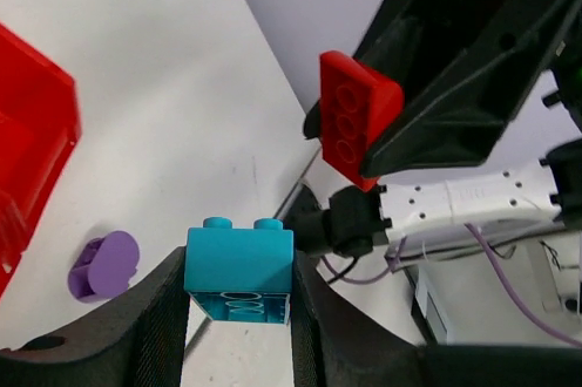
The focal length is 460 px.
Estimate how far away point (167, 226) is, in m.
0.490
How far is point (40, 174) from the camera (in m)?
0.339
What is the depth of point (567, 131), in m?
0.700
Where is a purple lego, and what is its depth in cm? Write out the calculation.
Position in the image: (103, 267)
Edge pixels: (85, 301), (126, 234)
Size in the image = sqrt((126 - 85)**2 + (301 - 234)**2) = 79 px
Real size ~ 6.5 cm
Distance from the camera = focal length * real size / size in the image = 460 * 6.5 / 79 = 37.8 cm
